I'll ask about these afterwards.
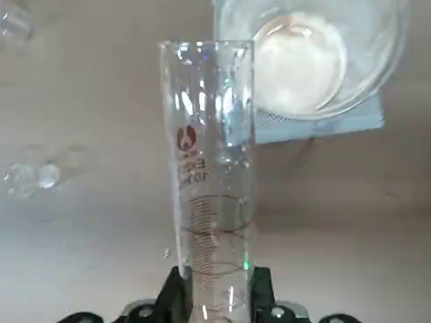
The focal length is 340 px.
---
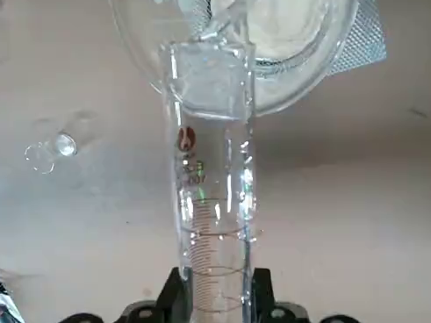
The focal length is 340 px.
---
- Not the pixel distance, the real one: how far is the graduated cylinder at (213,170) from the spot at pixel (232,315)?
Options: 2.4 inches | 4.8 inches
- 2.4 inches
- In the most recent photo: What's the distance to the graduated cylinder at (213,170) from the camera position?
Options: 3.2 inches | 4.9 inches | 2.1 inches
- 4.9 inches
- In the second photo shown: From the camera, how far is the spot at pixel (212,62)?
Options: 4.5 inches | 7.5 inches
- 4.5 inches
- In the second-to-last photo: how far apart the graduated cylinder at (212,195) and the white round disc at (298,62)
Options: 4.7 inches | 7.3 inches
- 7.3 inches
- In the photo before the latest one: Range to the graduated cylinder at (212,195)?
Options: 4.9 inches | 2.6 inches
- 4.9 inches
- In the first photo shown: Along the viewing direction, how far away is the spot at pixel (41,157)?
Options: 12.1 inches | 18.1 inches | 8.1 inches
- 18.1 inches
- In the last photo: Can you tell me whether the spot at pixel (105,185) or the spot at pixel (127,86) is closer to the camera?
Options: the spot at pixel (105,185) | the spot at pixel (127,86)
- the spot at pixel (127,86)
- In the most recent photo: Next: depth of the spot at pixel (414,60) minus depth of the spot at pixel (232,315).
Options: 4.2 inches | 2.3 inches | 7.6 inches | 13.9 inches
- 7.6 inches
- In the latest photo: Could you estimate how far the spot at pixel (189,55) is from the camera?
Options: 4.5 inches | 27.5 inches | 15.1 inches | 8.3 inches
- 4.5 inches
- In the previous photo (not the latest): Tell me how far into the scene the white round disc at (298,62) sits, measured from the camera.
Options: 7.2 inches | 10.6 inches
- 10.6 inches
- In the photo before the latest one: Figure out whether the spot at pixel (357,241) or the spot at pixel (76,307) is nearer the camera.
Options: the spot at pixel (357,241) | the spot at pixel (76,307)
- the spot at pixel (357,241)
